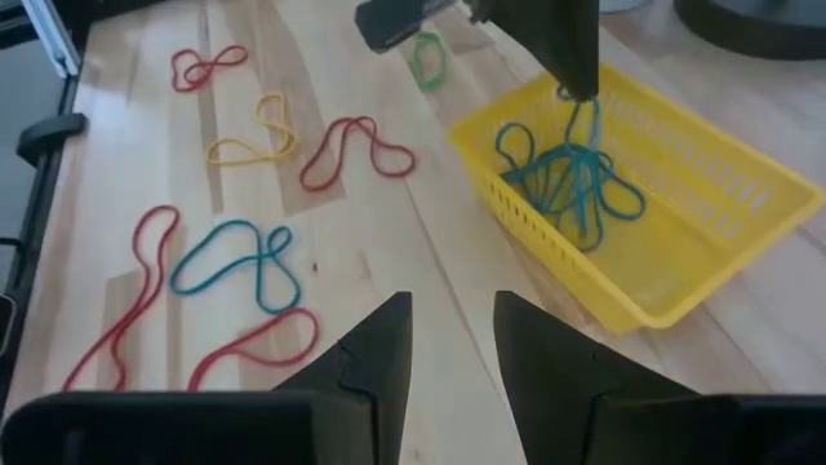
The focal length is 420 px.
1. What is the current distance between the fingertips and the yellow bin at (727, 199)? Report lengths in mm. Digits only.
203
